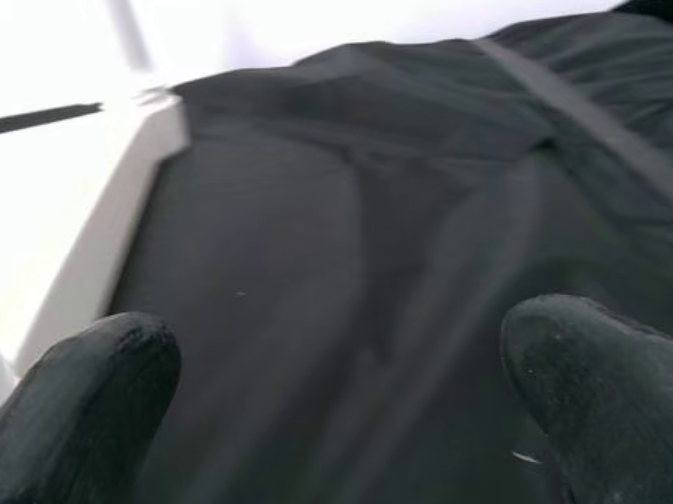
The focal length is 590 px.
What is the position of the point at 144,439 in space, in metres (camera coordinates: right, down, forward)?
(-0.028, 0.028, 0.084)

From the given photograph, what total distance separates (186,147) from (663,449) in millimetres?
351

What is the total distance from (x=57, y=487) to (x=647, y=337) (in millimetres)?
75

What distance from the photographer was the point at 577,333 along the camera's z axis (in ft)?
0.284

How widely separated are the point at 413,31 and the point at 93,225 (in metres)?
0.384

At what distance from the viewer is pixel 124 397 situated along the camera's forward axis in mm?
76

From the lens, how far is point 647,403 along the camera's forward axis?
7.1 cm

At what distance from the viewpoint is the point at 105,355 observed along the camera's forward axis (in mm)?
76

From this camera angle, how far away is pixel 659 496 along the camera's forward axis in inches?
2.60

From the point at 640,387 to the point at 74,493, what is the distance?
2.64 inches

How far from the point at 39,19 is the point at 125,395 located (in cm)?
58.9

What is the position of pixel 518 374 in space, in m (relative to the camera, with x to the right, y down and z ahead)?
(0.030, 0.020, 0.100)

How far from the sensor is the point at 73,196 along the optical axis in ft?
0.897

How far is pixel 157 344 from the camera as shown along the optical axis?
0.091m

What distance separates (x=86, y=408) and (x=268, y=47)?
1.738ft

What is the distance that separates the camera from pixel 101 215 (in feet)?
0.842

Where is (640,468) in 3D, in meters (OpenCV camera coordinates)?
(0.034, 0.025, 0.068)

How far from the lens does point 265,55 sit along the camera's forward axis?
55.4cm
